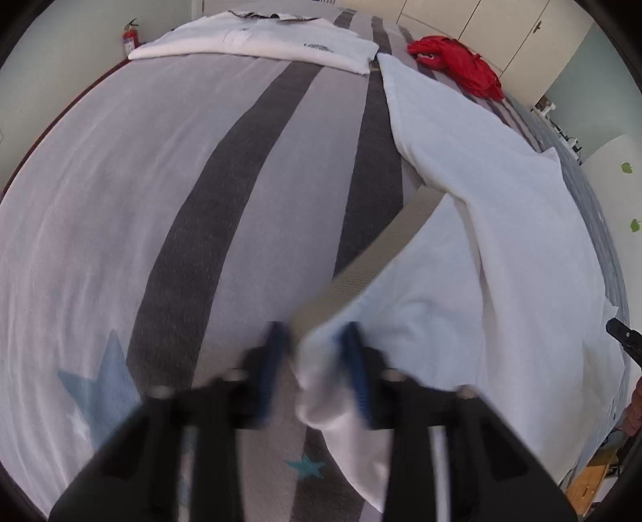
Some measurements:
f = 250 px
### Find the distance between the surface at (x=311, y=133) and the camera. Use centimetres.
Approx. 15.2 centimetres.

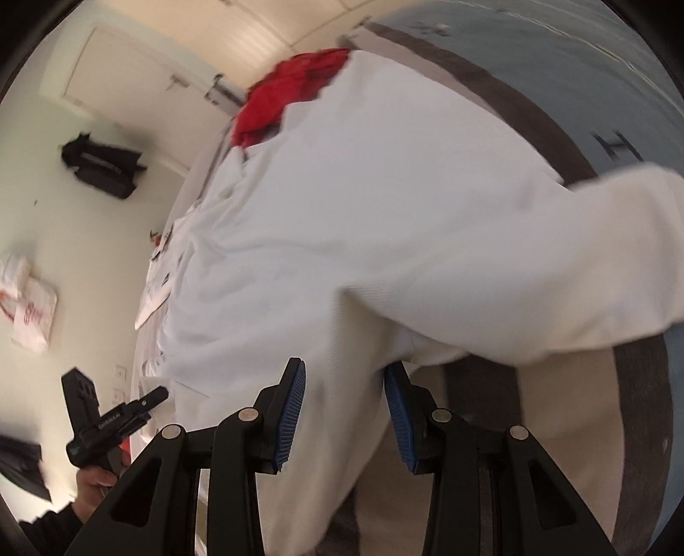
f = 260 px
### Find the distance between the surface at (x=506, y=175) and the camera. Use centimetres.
Approx. 12.8 centimetres.

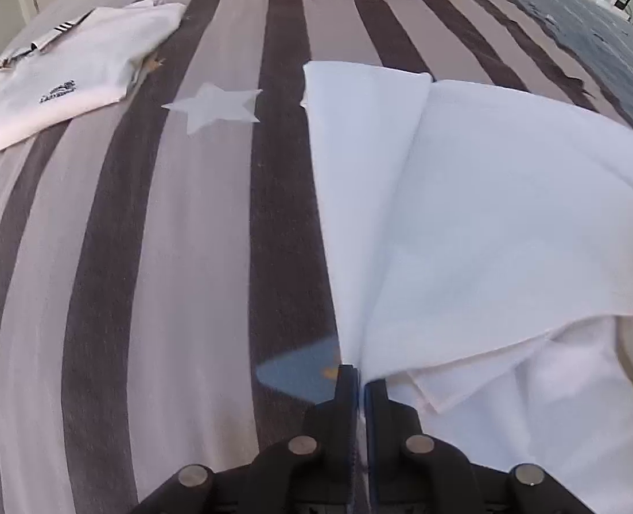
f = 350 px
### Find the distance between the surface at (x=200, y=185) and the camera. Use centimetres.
Approx. 18.9 centimetres.

